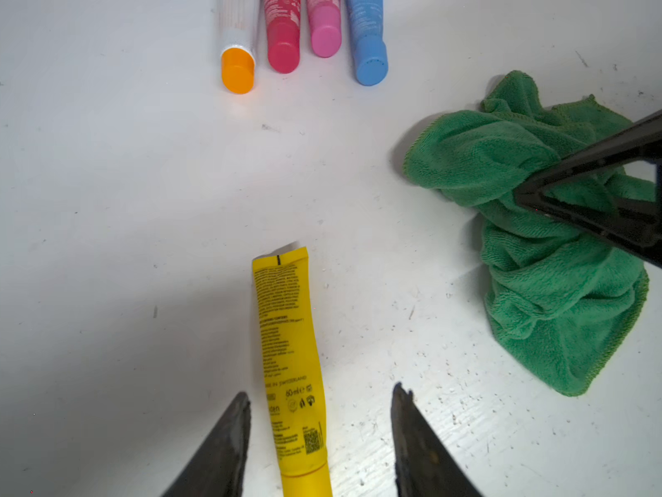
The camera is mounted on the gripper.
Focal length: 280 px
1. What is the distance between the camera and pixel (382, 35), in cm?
27.5
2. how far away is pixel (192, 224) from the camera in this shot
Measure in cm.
21.2
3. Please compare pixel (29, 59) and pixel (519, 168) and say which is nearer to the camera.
pixel (519, 168)
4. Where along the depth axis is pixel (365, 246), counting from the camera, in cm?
21.9
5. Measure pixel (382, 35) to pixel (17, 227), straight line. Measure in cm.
35.2
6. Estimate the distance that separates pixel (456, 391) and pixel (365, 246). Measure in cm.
11.4
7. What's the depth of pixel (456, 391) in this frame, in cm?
20.0
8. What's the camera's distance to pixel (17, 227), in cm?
20.1
